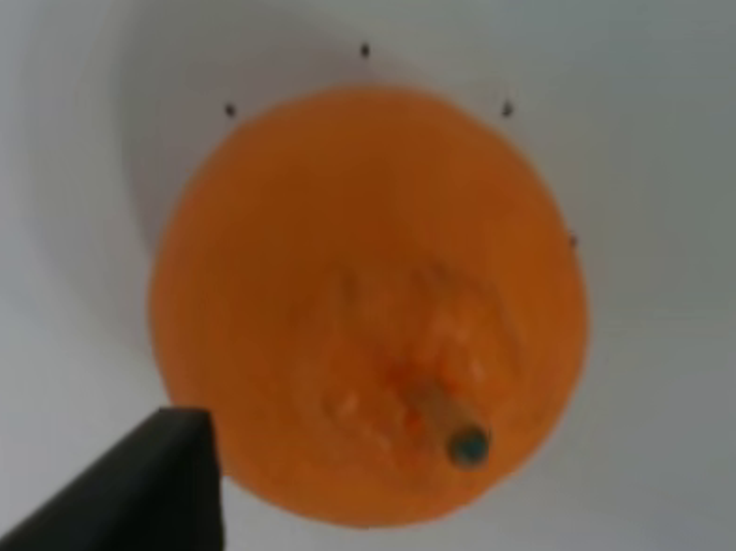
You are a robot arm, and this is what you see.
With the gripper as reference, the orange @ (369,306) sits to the left.
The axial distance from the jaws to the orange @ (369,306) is 0.05 m.
